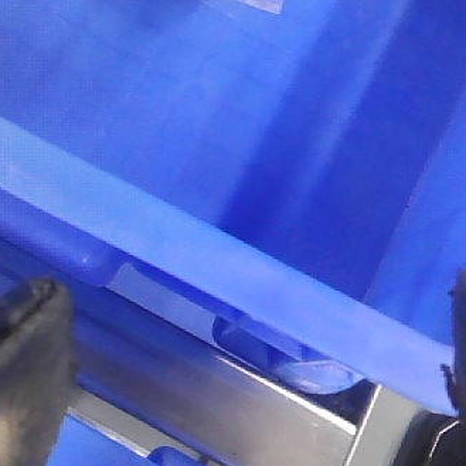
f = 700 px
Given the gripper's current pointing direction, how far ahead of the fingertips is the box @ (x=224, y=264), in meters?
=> 0.050m more.
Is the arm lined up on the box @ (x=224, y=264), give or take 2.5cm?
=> yes
